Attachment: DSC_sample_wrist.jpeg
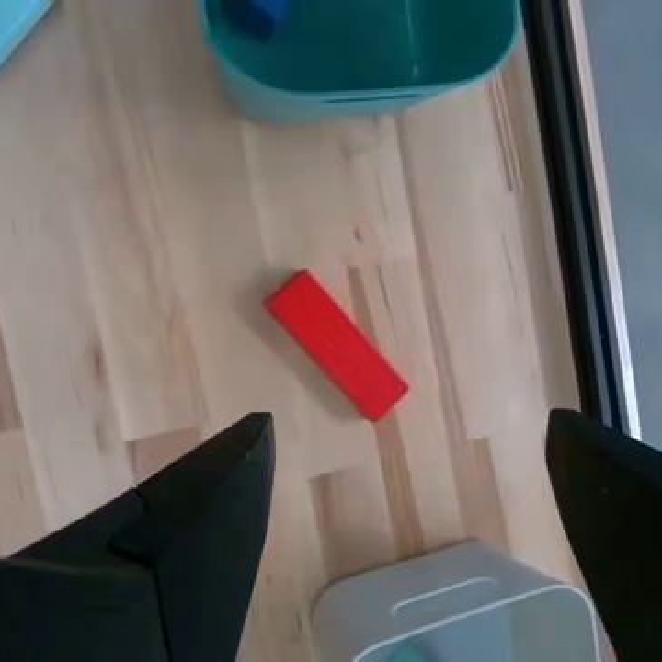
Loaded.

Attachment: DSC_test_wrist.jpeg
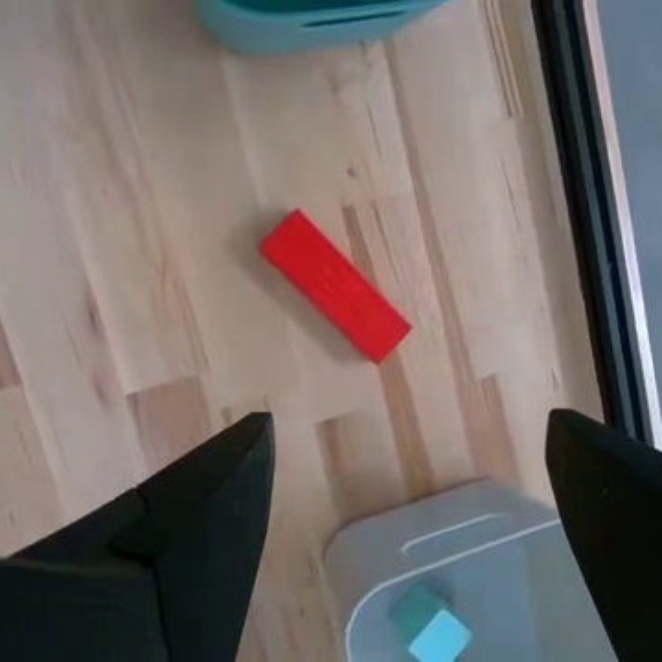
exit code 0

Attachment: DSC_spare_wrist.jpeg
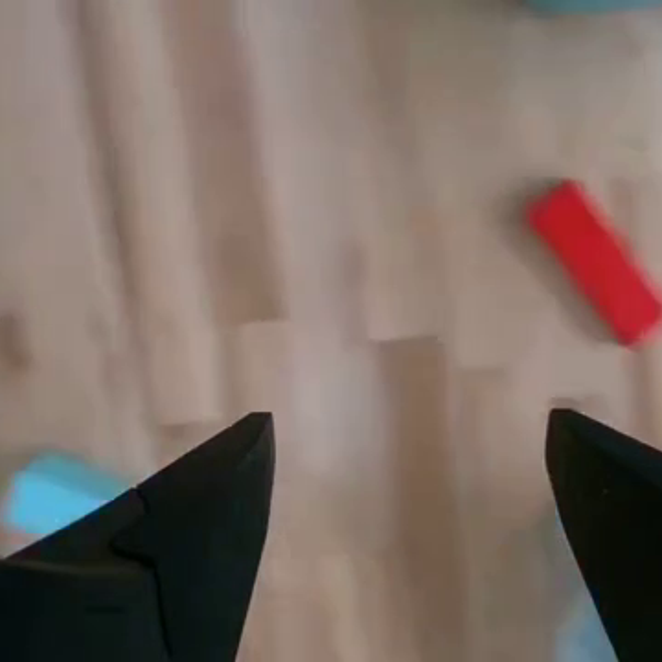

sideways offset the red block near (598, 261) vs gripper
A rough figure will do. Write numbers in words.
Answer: One hundred nine millimetres to the right
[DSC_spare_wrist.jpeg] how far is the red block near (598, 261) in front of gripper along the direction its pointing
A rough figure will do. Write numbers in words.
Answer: Two hundred millimetres
